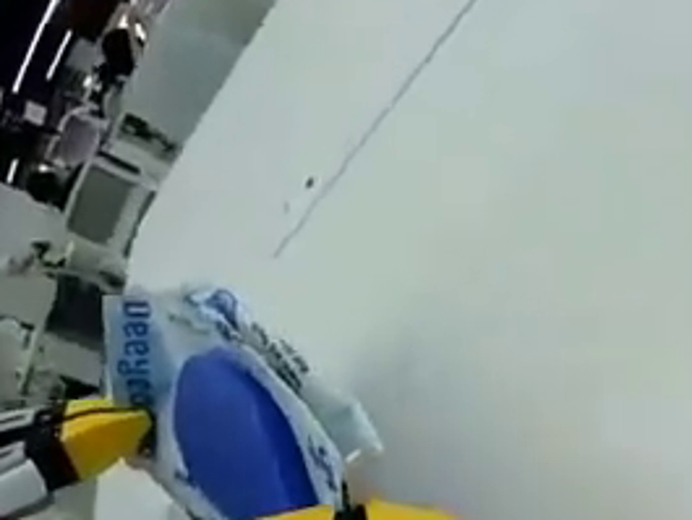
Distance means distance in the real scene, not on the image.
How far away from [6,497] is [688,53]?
354 millimetres

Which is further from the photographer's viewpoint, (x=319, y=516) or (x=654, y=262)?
(x=654, y=262)

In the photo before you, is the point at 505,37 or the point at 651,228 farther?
the point at 505,37

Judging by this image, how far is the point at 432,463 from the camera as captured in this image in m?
0.209

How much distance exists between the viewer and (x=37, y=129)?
3070 mm

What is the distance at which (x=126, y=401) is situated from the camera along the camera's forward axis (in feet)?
0.839

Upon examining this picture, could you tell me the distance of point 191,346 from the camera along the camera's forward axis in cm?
23.6

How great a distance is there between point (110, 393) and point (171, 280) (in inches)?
17.00

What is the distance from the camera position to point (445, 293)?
0.243 meters

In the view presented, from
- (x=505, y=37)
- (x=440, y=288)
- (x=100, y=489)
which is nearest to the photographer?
(x=440, y=288)

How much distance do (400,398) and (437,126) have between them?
0.499ft

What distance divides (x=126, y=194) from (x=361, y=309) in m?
2.777

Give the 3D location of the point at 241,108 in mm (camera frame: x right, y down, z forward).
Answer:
(-142, -207, 725)

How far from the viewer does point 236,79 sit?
2.770 feet

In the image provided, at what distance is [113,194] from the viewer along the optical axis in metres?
2.755

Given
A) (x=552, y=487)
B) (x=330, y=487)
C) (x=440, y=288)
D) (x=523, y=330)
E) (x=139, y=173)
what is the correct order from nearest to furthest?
(x=330, y=487) < (x=552, y=487) < (x=523, y=330) < (x=440, y=288) < (x=139, y=173)

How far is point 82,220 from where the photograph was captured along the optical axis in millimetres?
2711

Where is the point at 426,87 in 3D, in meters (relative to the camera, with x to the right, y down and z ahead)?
(0.050, -0.107, 0.328)

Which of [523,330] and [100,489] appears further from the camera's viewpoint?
[100,489]

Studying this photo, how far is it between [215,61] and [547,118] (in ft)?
3.034

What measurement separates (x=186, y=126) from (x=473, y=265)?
960 millimetres

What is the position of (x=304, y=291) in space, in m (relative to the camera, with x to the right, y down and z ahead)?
(-0.027, 0.020, 0.358)

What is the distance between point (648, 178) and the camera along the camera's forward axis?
0.173 metres
